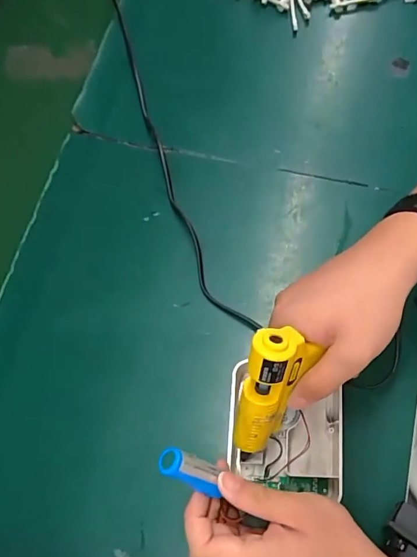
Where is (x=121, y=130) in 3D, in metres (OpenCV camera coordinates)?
(-0.092, -0.160, 0.568)

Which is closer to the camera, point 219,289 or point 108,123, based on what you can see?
point 219,289

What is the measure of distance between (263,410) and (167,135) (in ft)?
1.221

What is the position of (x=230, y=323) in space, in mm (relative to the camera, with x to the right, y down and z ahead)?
(26, 52, 440)

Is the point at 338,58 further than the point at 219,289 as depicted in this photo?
Yes

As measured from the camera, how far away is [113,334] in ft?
1.522

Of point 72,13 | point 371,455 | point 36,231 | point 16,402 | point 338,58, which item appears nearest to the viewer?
point 371,455

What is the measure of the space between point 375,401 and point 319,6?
52.2 cm

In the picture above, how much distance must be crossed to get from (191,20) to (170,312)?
0.404m

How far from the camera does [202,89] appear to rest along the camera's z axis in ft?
1.899

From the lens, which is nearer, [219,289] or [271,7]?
[219,289]

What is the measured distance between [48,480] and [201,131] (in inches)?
16.36

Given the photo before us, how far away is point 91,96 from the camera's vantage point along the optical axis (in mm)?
584

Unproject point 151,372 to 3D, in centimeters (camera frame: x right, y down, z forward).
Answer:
(-5.5, 10.2, 44.4)

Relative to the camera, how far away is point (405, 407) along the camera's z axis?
37.2 centimetres

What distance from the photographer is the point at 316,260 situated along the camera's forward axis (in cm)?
45.4

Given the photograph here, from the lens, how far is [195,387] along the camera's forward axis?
427 millimetres

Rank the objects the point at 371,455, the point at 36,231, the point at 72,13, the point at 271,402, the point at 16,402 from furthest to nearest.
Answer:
the point at 72,13
the point at 36,231
the point at 16,402
the point at 371,455
the point at 271,402

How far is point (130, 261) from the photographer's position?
494 millimetres

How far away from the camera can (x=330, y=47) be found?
588mm

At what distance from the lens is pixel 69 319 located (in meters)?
0.478

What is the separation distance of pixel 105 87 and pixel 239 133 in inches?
6.65

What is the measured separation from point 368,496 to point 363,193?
0.328 metres
